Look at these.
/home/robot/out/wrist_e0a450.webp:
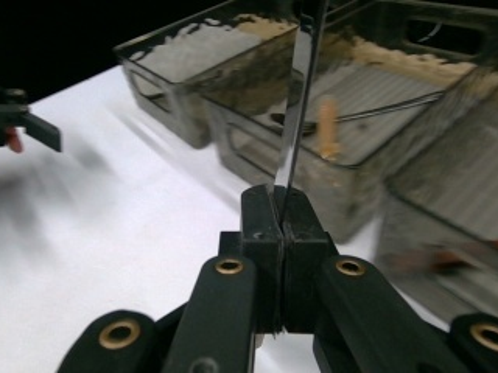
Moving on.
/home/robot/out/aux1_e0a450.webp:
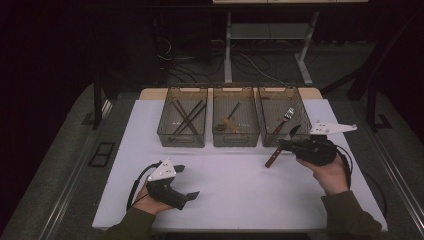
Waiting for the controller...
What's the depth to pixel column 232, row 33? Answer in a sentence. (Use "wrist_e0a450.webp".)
The distance between the lens and pixel column 232, row 33 is 19.1 inches.
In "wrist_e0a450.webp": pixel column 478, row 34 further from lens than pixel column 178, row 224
Yes
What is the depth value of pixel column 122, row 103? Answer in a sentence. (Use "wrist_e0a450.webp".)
Pixel column 122, row 103 lies at roughly 17.9 inches from the camera.
